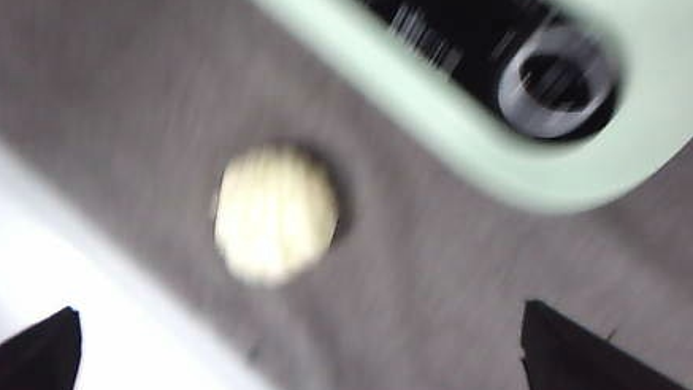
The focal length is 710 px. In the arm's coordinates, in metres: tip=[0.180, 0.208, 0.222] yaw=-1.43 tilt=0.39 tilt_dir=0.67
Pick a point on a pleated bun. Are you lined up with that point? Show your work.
Pleated bun: pixel (275, 214)
Spot straight below the gripper: (389, 206)
Error right in the picture: about -0.046 m
Error up in the picture: about -0.002 m
Picture right, in the arm's axes = (cos(yaw), sin(yaw)) = (cos(-1.43), sin(-1.43)) = (0.140, -0.990)
Picture up, in the arm's axes = (-sin(yaw), cos(yaw)) = (0.990, 0.140)
Move = error right * picture right + error up * picture up = -0.046 * (0.140, -0.990) + (-0.002) * (0.990, 0.140) = (-0.008, 0.045) m
Target = tip + move = (0.180, 0.208) + (-0.008, 0.045) = (0.172, 0.253) m
Distance to move = sqrt((-0.008)^2 + 0.045^2) = 0.046 m
Lined up (within 0.02 m)? 0.046 >= 0.02, so no
